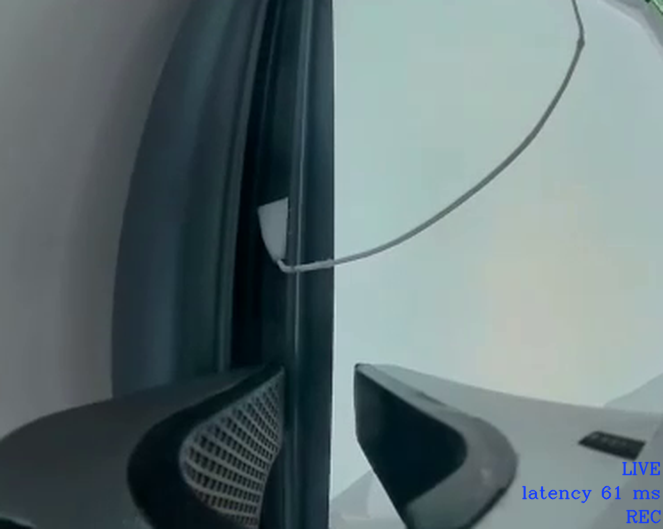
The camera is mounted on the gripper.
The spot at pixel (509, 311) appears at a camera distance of 20.7 cm.
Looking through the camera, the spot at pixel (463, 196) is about 21.7 cm away.
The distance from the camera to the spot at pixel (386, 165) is 22.1 cm.
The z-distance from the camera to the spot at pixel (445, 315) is 20.9 cm.
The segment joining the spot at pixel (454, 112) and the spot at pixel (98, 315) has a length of 33.8 cm.
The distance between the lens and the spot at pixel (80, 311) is 13.0 cm.
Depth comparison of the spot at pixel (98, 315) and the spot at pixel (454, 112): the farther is the spot at pixel (454, 112).
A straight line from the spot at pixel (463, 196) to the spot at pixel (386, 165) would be 7.3 cm long.
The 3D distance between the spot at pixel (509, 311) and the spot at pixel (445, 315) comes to 6.0 cm.
